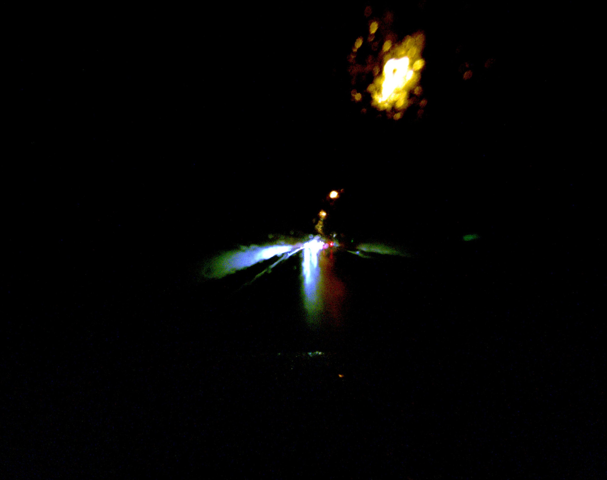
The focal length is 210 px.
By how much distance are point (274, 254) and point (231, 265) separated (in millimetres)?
11720

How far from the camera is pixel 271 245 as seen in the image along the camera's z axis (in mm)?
20476

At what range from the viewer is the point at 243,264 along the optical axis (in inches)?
452

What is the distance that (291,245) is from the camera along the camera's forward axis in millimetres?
39339

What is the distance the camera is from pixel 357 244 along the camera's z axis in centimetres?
3008

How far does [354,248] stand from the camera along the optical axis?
3139 cm

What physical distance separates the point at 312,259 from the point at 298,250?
58.5 ft

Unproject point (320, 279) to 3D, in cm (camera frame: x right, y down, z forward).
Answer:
(67, 158, 914)

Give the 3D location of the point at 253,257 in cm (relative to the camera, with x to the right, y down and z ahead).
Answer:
(-326, 99, 1363)

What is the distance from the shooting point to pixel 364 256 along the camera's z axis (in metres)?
19.7

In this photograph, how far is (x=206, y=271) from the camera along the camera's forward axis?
24.0 ft

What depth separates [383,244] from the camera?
1921cm

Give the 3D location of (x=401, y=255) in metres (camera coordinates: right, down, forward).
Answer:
(6.95, 0.92, 15.37)

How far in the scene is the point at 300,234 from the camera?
189 feet
